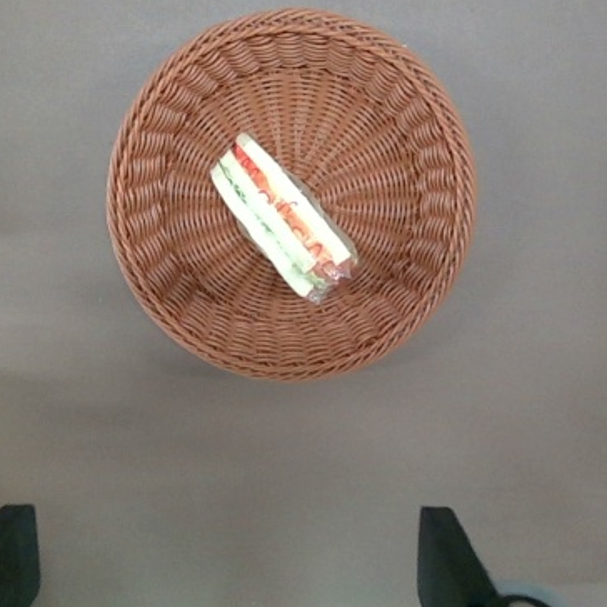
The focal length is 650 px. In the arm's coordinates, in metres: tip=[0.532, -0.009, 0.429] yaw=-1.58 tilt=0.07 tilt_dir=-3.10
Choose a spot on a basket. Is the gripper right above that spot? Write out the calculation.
Basket: pixel (341, 104)
Where the gripper would land: (262, 259)
Error right in the image ≈ 0.066 m
Error up in the image ≈ 0.128 m
Image right, in the arm's axes = (cos(yaw), sin(yaw)) = (cos(-1.58), sin(-1.58)) = (-0.009, -1.000)
Image up, in the arm's axes = (-sin(yaw), cos(yaw)) = (1.000, -0.009)
Move = error right × image right + error up × image up = 0.066 × (-0.009, -1.000) + 0.128 × (1.000, -0.009) = (0.127, -0.067) m
New position = tip + move = (0.532, -0.009) + (0.127, -0.067) = (0.659, -0.076) m
Distance to move = √(0.127² + (-0.067)²) = 0.144 m
Lined up (within 0.02 m)? 0.144 ≥ 0.02, so no
